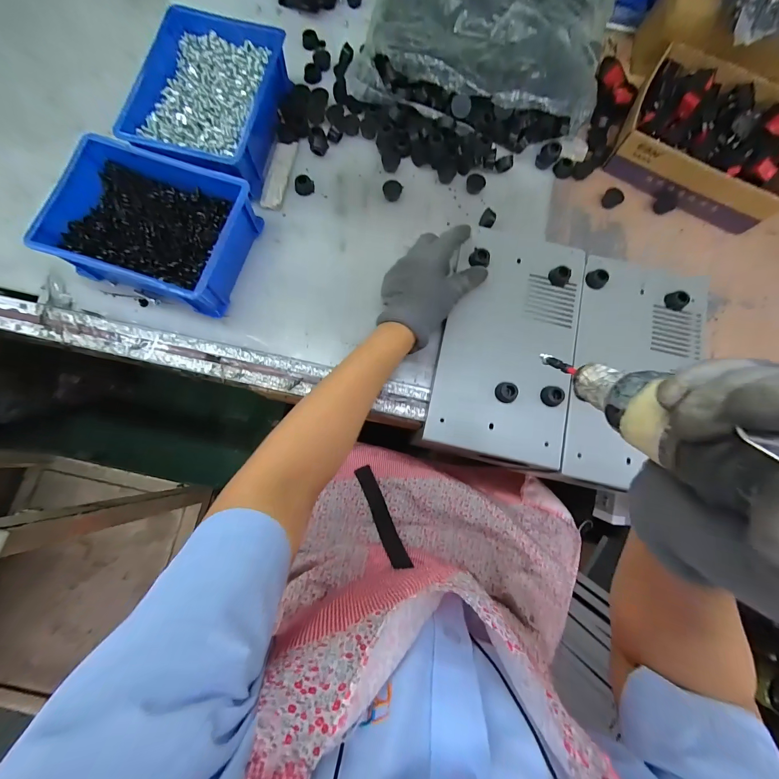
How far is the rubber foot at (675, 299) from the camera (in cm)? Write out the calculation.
Edges: (663, 300), (690, 300)
Actual size ≈ 3.3 cm
Size in pixels = 690 - 663 = 27 px
Focal length ≈ 340 px
Distance from the camera = focal length · actual size / size in pixels = 340 · 3.3 / 27 = 41.6 cm
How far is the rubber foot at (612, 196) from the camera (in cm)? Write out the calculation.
Edges: (600, 198), (624, 198)
Actual size ≈ 3.1 cm
Size in pixels = 624 - 600 = 24 px
Distance from the camera = focal length · actual size / size in pixels = 340 · 3.1 / 24 = 43.9 cm
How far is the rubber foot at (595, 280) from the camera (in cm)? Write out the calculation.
Edges: (584, 278), (609, 278)
Actual size ≈ 3.0 cm
Size in pixels = 609 - 584 = 25 px
Distance from the camera = focal length · actual size / size in pixels = 340 · 3.0 / 25 = 40.8 cm
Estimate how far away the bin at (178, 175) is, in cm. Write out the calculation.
Edges: (49, 194), (246, 258)
Actual size ≈ 23.9 cm
Size in pixels = √((246 - 49)² + (258 - 194)²) = 207 px
Distance from the camera = focal length · actual size / size in pixels = 340 · 23.9 / 207 = 39.3 cm
